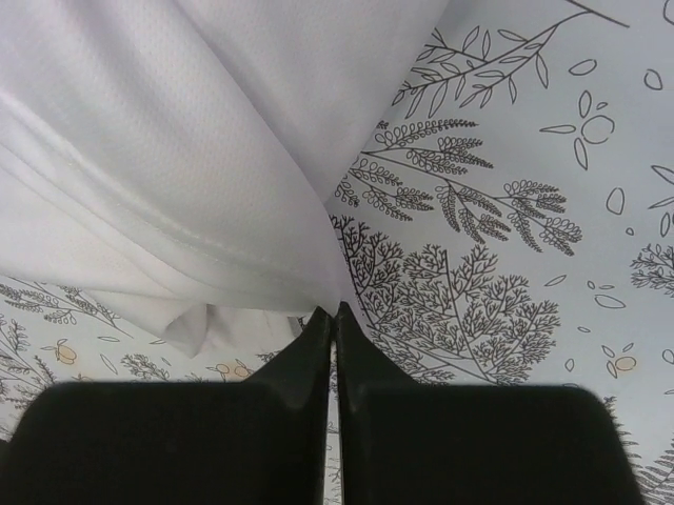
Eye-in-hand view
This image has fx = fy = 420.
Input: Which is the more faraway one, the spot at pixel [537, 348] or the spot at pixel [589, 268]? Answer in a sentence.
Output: The more distant is the spot at pixel [537, 348].
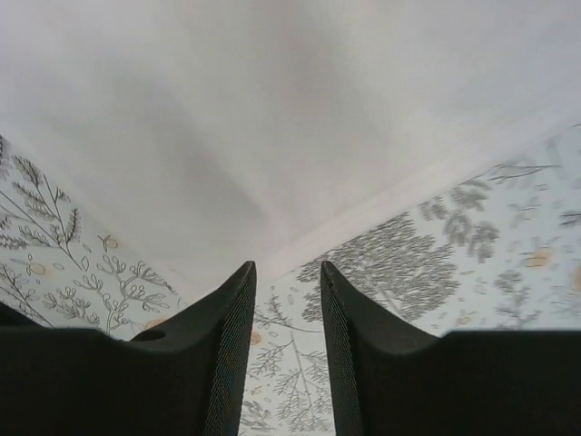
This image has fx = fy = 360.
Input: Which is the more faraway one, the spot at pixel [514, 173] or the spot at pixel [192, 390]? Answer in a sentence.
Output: The more distant is the spot at pixel [514, 173].
